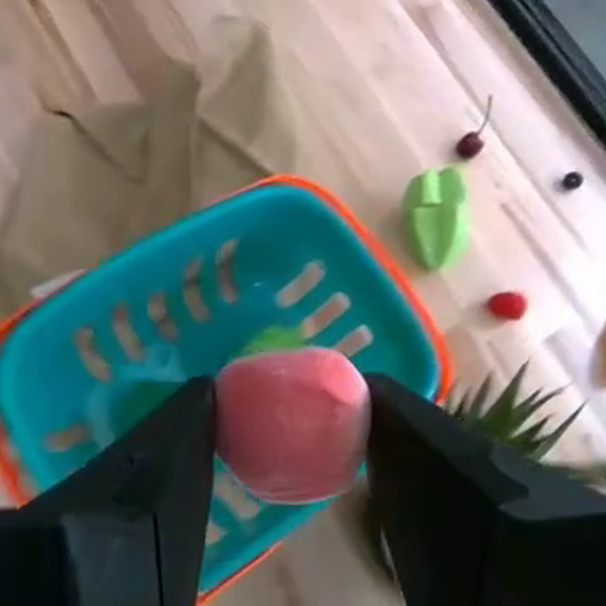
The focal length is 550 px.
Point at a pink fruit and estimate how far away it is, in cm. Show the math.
Location: (293, 398)
Endpoints: (291, 351), (295, 502)
Size in pixels = sqrt((295 - 291)**2 + (502 - 351)**2) = 151 px
Actual size ~ 2.8 cm
Depth = focal length * actual size / size in pixels = 550 * 2.8 / 151 = 10.2 cm
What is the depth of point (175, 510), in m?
0.068
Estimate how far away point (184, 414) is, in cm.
8.5
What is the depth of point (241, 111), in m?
0.403
